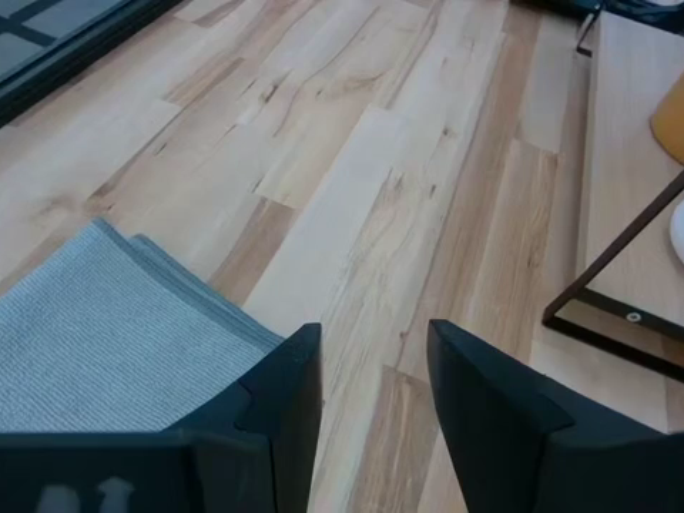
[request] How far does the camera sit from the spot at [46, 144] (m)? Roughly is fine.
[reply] 0.33 metres
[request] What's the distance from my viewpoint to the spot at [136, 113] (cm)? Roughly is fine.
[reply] 36 centimetres
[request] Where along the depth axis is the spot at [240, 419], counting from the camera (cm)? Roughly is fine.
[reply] 6 centimetres
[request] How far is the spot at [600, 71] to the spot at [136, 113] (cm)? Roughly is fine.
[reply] 42 centimetres
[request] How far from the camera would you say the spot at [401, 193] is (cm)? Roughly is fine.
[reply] 36 centimetres
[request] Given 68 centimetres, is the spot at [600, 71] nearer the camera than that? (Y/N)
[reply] Y
